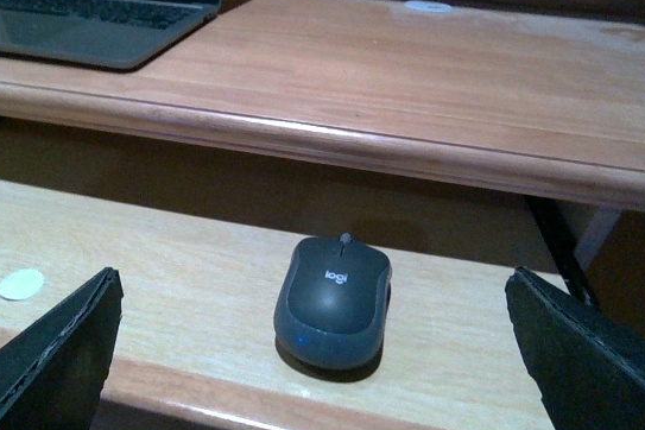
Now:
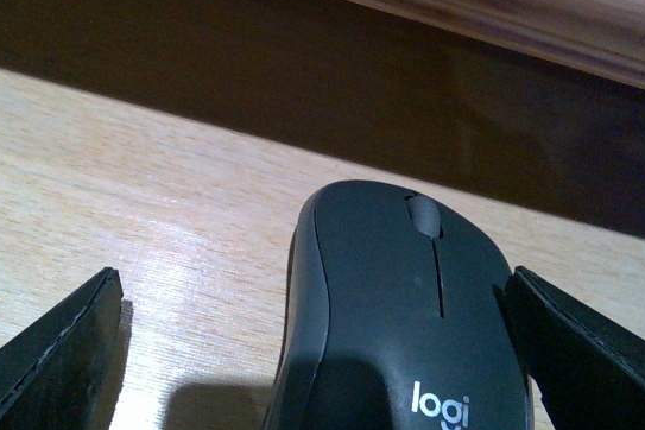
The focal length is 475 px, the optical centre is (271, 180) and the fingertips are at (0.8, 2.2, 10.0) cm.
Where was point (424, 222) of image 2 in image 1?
[343, 238]
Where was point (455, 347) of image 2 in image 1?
[346, 265]
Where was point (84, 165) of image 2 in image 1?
[202, 243]
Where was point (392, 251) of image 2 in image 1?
[327, 246]
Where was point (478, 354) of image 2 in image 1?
[355, 266]
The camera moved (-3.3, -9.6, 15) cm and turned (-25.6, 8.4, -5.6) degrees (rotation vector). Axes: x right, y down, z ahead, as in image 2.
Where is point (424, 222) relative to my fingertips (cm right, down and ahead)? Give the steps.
Match in image 1: (343, 238)
Lens distortion: small
Corrected for the turn = (343, 238) rotated by (25.6, -8.4, 5.6) degrees = (278, 24)
Disparity in y = 24 - 222 = -198 px
Pixels from centre = 24 - 180 = -156 px
Depth = (focal length * move down - pixels from centre * move ahead) / disparity = (475 * (-9.6) - (-156) * 15) / (-198) = (-4560 - (-2340)) / (-198) = -2220 / (-198) = 11.2 cm
Right of the camera = (x - centre x) * depth / focal length = (424 - 271) * 11.2 / 475 = 3.6 cm
Down from the camera = (y - centre y) * depth / focal length = (222 - 180) * 11.2 / 475 = 1.0 cm
From the fingertips = (right, down, depth) - fingertips = (3.6, 1.0, 11.2) - (0.8, 2.2, 10.0) = (2.8, -1.2, 1.2) cm
Would the fingertips close on that exact spot? no
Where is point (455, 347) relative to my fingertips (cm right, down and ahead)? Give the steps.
Match in image 1: (346, 265)
Lens distortion: small
Corrected for the turn = (346, 265) rotated by (25.6, -8.4, 5.6) degrees = (277, 53)
Disparity in y = 53 - 347 = -294 px
Pixels from centre = 53 - 180 = -127 px
Depth = (focal length * move down - pixels from centre * move ahead) / disparity = (475 * (-9.6) - (-127) * 15) / (-294) = (-4560 - (-1905)) / (-294) = -2655 / (-294) = 9.0 cm
Right of the camera = (x - centre x) * depth / focal length = (455 - 271) * 9.0 / 475 = 3.5 cm
Down from the camera = (y - centre y) * depth / focal length = (347 - 180) * 9.0 / 475 = 3.2 cm
From the fingertips = (right, down, depth) - fingertips = (3.5, 3.2, 9.0) - (0.8, 2.2, 10.0) = (2.7, 1.0, -1.0) cm
Would the fingertips close on that exact spot? maybe
